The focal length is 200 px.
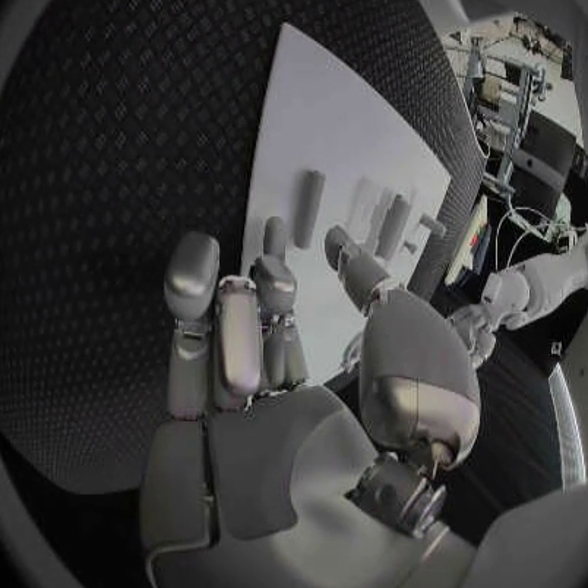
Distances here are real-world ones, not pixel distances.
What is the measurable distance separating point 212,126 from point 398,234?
0.20 meters

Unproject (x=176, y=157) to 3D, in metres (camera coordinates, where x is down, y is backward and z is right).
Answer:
(-0.062, -0.092, -0.070)

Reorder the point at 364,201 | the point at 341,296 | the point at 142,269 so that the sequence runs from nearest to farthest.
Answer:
the point at 142,269 → the point at 364,201 → the point at 341,296

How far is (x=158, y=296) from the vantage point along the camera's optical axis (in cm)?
12.8

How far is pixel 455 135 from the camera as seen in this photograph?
0.23 meters

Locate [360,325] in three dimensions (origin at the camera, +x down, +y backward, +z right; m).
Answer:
(0.047, -0.340, 0.120)

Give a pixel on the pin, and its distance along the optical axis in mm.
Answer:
(310, 206), 138 mm

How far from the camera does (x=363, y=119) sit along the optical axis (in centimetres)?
13.2

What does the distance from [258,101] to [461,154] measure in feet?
1.42

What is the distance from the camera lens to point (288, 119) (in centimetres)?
10.8

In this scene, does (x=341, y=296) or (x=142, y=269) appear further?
(x=341, y=296)

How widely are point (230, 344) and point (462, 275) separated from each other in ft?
7.18

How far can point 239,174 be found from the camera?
0.12 m

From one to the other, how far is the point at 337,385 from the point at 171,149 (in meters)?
0.47

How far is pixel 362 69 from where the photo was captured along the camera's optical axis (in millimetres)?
110

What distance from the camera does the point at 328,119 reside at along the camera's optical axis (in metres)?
0.12

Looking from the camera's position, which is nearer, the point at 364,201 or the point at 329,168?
the point at 329,168

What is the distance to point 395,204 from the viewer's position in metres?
0.18
